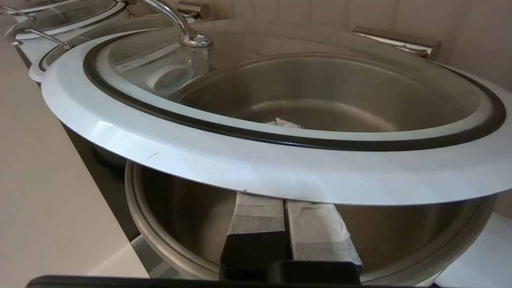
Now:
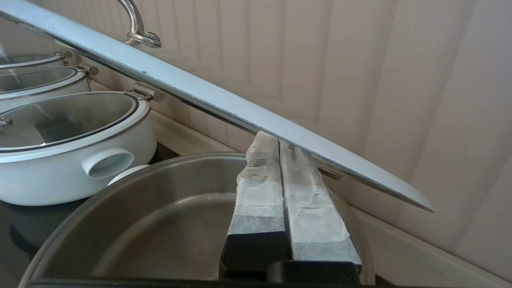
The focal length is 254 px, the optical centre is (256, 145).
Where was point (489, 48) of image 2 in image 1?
out of view
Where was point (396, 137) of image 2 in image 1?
out of view
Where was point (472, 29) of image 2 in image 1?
out of view
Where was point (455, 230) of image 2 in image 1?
out of view
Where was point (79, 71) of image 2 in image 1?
[119, 1]
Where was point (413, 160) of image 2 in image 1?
out of view
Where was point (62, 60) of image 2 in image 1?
out of view
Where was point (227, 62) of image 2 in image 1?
out of view
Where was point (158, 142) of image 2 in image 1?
[210, 65]
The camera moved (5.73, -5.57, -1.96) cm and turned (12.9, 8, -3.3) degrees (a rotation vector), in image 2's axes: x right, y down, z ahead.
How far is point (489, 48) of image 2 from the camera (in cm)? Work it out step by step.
In image 1: out of view, so can't triangulate
Estimated depth ≈ 23.3 cm
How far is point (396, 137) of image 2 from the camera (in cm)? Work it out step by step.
In image 1: out of view, so can't triangulate
Estimated depth ≈ 32.1 cm
